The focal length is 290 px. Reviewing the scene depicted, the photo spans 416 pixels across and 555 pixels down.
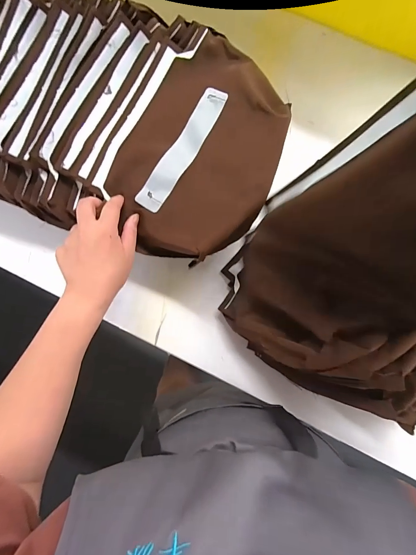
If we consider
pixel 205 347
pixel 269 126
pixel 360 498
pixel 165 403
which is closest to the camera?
pixel 360 498

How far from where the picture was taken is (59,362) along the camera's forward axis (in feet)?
1.056

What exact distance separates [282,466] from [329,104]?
20.73 inches

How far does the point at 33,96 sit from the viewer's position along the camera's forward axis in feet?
1.385

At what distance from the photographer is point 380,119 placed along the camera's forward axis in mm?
249

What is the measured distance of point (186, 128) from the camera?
16.51 inches

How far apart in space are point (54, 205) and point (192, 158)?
20.3cm

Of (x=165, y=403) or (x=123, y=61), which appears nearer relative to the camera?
(x=123, y=61)

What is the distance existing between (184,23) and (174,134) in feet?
0.513

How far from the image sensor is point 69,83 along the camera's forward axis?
0.415 metres

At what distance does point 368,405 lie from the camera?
36.5 centimetres

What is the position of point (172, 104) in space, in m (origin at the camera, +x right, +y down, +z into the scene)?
(-0.050, -0.247, 0.419)

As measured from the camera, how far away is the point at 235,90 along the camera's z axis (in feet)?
1.323

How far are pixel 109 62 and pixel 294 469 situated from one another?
21.07 inches

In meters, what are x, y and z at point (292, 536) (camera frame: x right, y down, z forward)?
(0.053, 0.161, 0.183)

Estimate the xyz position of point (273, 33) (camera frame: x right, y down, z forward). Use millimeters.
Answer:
(108, -400, 483)

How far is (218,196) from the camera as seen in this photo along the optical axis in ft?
1.261

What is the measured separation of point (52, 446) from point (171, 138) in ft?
1.362

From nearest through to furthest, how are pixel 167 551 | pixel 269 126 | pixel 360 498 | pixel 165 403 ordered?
pixel 167 551
pixel 360 498
pixel 269 126
pixel 165 403

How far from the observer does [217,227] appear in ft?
1.242

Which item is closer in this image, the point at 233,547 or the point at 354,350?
the point at 233,547

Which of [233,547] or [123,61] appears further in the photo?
[123,61]

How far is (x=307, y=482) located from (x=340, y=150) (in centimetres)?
29.4
